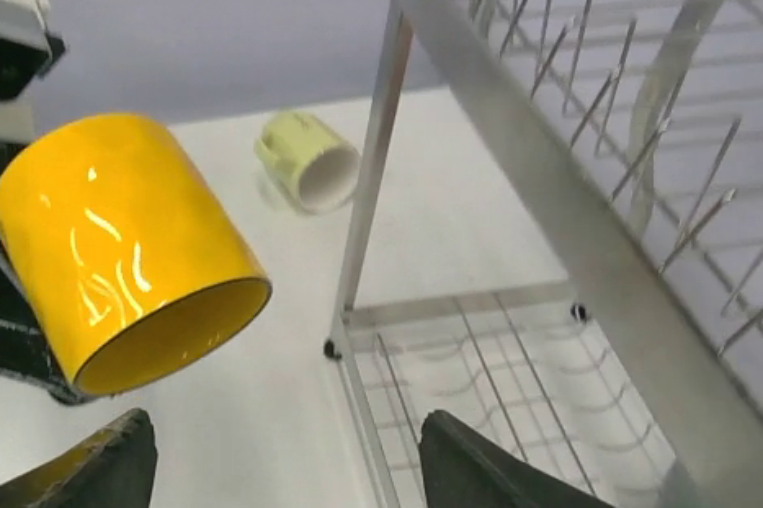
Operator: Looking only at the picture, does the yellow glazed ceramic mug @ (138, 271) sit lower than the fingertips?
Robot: No
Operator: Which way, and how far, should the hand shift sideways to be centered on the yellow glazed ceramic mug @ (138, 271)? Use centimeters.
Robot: 5.1 centimeters left
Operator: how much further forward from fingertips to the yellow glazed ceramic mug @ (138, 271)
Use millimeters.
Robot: Approximately 73 millimeters
